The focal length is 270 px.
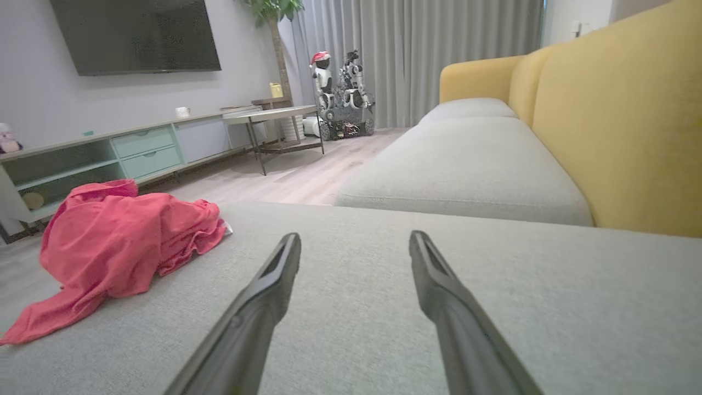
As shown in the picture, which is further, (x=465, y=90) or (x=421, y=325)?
(x=465, y=90)

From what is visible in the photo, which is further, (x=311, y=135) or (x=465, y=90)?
(x=311, y=135)

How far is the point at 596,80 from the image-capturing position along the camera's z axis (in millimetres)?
581

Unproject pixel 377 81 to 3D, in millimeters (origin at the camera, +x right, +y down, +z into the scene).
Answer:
(344, -1818, 3554)

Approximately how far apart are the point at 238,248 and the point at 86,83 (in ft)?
7.651

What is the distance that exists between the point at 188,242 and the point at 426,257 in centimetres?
38.5

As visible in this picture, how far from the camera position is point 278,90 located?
302.9 centimetres

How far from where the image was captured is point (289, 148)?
2.486 metres

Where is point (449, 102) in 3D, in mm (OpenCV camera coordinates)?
(871, -1041, 2394)

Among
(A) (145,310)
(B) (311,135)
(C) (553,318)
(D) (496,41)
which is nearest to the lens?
(C) (553,318)

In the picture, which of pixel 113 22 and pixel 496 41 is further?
pixel 496 41

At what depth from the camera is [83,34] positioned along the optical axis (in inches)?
64.40

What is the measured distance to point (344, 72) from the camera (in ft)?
10.716

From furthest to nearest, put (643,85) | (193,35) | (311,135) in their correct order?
(311,135) > (193,35) > (643,85)

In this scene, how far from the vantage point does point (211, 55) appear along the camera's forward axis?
253.2 centimetres

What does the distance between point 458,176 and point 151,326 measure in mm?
606

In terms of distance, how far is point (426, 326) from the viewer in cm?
22.4

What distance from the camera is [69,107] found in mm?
1675

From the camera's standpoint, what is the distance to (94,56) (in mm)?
1713

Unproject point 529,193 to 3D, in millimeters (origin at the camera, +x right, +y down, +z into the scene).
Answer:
(354, -50, 532)

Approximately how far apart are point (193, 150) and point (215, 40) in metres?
1.267

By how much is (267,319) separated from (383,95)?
393.1 centimetres

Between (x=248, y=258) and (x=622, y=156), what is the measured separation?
0.634m
